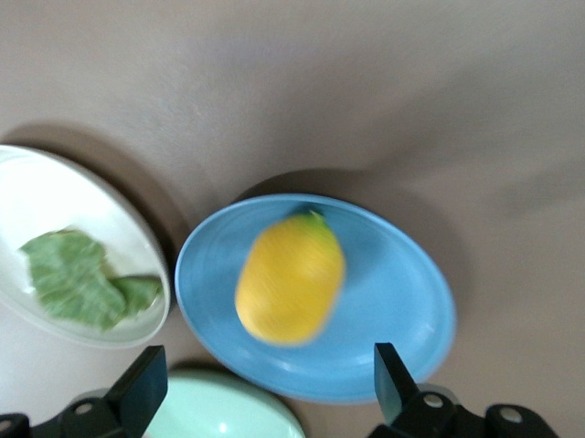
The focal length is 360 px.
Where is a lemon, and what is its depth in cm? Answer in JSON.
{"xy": [291, 278], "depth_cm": 19.4}
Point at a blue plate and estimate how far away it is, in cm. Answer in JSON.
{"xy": [402, 311], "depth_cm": 25.7}
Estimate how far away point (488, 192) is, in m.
0.21
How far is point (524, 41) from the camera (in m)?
0.17
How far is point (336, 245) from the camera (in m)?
0.21
